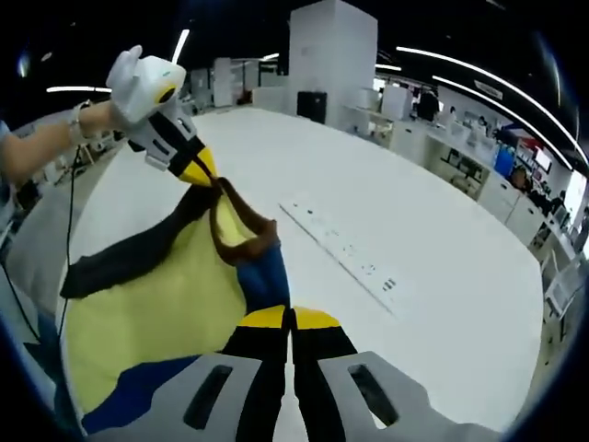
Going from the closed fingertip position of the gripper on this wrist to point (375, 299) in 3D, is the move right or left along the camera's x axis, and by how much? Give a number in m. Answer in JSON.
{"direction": "right", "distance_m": 0.106}

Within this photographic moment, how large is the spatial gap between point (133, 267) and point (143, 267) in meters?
0.019

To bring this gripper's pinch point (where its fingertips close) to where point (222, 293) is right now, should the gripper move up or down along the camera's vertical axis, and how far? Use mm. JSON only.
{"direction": "down", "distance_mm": 37}

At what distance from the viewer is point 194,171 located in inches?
8.51

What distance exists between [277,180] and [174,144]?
0.999ft

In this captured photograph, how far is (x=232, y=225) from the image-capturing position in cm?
20.2

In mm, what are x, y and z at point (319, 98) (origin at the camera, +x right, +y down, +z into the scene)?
(394, -1636, 2203)

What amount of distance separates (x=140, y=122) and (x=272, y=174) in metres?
0.376

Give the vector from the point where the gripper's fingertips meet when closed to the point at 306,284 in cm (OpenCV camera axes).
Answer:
(1.2, 3.0, 13.2)

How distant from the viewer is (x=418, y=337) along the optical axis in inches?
7.22

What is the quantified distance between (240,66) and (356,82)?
5359 mm

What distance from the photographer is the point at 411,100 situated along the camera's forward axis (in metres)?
1.653

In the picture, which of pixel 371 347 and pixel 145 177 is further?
pixel 145 177

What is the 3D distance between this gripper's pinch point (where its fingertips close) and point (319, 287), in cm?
13.5

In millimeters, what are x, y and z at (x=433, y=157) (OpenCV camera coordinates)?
(1852, -827, 1910)

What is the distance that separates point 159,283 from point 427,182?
742 mm

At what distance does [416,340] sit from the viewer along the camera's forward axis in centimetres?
18.1

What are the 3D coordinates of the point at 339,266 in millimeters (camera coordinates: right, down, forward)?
(74, 67, 283)

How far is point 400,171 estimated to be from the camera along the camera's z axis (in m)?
0.563

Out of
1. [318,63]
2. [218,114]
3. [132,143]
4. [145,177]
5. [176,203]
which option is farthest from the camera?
[318,63]

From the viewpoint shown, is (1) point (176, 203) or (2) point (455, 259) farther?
(1) point (176, 203)

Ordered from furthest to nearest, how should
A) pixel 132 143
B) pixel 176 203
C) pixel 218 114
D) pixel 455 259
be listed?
pixel 218 114 → pixel 176 203 → pixel 455 259 → pixel 132 143

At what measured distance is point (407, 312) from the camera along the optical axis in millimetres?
215

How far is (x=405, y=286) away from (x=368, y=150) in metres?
0.606

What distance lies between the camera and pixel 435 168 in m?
2.146

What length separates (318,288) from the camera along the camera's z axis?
0.254 metres
